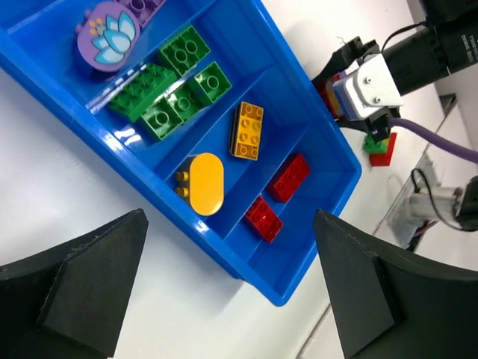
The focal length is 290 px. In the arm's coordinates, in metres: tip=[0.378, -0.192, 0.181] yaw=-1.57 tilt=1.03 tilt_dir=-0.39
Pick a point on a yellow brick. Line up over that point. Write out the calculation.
Yellow brick: at (247, 130)
Spot straight below the gripper: (169, 208)
Gap right in the image: about 0.112 m
Gap up in the image: about 0.083 m
Image right, in the arm's axes = (cos(yaw), sin(yaw)) = (cos(-1.57), sin(-1.57)) = (0.001, -1.000)
Image up, in the arm's axes = (-sin(yaw), cos(yaw)) = (1.000, 0.001)
Move = gap right * image right + gap up * image up = 0.112 * (0.001, -1.000) + 0.083 * (1.000, 0.001) = (0.083, -0.112) m
New position = tip + move = (0.378, -0.192) + (0.083, -0.112) = (0.461, -0.304) m
Length of the move = sqrt(0.083^2 + (-0.112)^2) = 0.139 m
Lined up before the move (within 0.02 m)? 0.139 >= 0.02, so no
